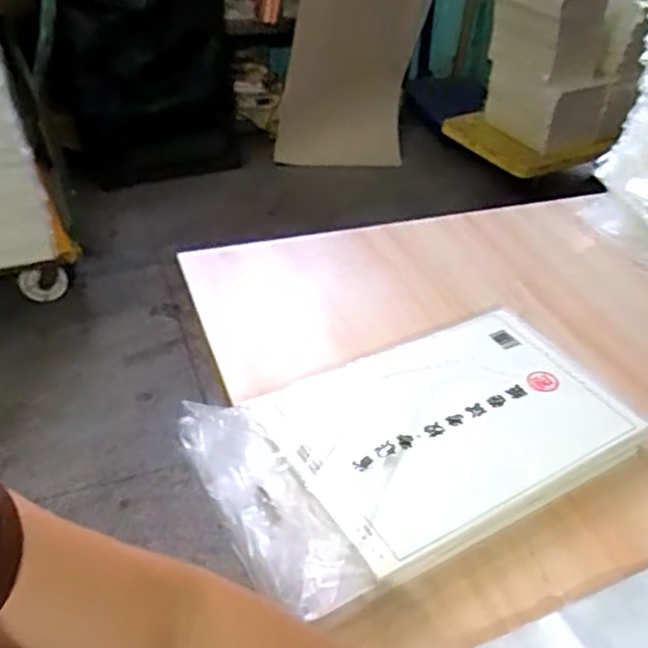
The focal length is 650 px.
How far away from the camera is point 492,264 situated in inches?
41.28

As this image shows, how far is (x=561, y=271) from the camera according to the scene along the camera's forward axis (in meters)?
1.03

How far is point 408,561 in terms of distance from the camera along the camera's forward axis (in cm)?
58.2

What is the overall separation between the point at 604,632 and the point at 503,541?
0.13m

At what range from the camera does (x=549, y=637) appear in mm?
522

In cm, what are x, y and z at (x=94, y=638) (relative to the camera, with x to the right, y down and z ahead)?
(-11.5, 16.0, 32.2)

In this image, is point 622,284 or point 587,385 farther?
point 622,284

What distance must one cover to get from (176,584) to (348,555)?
0.866 feet

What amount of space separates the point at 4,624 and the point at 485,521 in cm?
46.3

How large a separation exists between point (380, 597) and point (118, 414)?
153.8cm

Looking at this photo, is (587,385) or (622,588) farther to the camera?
(587,385)

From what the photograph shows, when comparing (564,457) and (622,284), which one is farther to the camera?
(622,284)

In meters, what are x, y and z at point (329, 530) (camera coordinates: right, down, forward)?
(0.006, 0.201, 0.608)

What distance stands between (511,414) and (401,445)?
0.14 meters

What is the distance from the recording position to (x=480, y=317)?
880 mm

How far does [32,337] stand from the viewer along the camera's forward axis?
234.0cm

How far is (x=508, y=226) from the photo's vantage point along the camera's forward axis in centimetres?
114.2

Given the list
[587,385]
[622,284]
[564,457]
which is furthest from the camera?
[622,284]

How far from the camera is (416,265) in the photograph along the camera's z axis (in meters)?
1.07

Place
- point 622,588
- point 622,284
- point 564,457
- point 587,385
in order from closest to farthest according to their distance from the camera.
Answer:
point 622,588 → point 564,457 → point 587,385 → point 622,284

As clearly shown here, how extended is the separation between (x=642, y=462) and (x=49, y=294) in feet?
7.12

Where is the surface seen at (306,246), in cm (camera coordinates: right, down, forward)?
(-2.1, -11.2, 109.5)

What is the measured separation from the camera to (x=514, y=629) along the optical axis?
0.54 m
